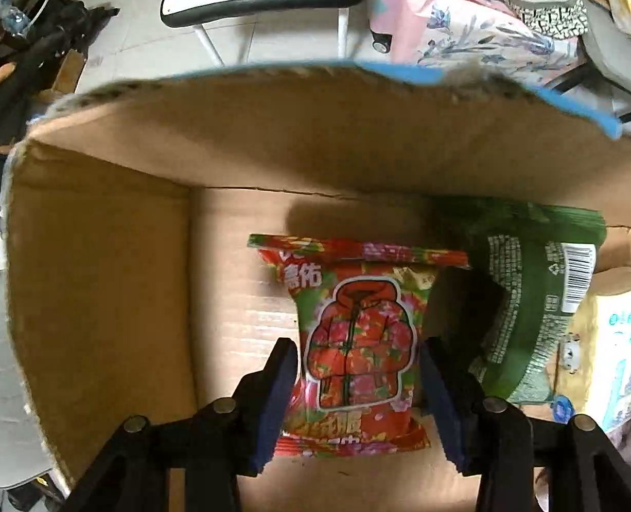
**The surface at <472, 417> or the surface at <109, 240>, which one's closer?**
The surface at <472, 417>.

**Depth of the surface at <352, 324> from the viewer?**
0.121 meters.

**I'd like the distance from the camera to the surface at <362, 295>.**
0.120 meters.

